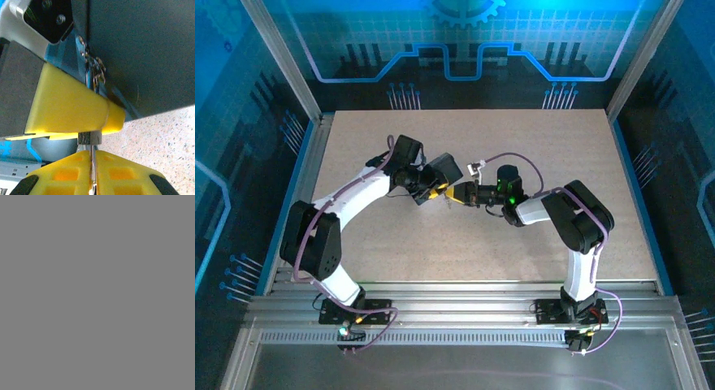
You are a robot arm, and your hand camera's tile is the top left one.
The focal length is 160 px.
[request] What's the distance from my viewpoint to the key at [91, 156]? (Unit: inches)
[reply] 3.2 inches
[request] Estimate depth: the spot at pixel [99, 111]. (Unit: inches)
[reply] 3.2 inches
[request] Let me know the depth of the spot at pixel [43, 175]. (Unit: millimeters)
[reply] 62 millimeters
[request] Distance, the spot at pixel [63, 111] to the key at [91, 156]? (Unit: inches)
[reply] 1.1 inches
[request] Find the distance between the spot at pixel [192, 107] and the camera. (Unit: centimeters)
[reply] 19.3 centimeters
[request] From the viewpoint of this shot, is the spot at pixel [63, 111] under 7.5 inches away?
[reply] Yes
